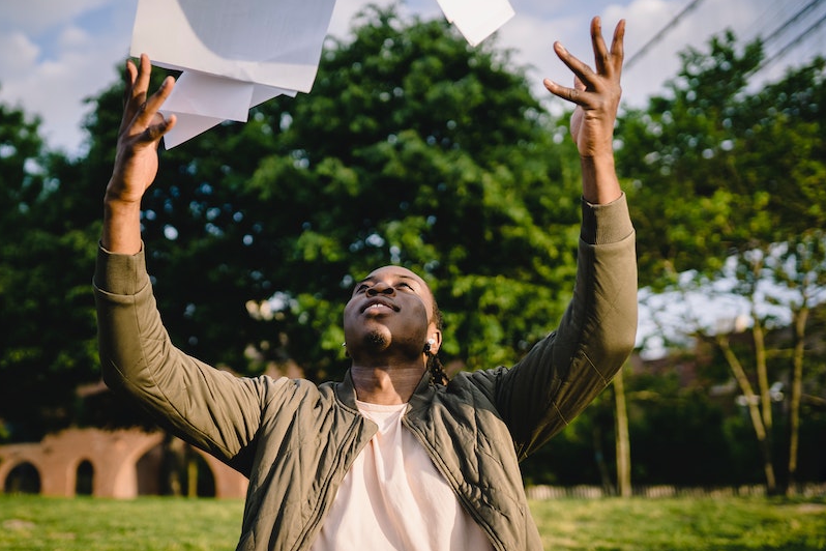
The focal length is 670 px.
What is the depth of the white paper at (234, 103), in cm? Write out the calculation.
Opposite edges: (163, 140), (296, 92)
Real size ≈ 39.2 cm
Apparent size = √((296 − 163)² + (140 − 92)²) = 141 px
Distance = focal length × real size ÷ apparent size = 670 × 39.2 ÷ 141 = 186.3 cm
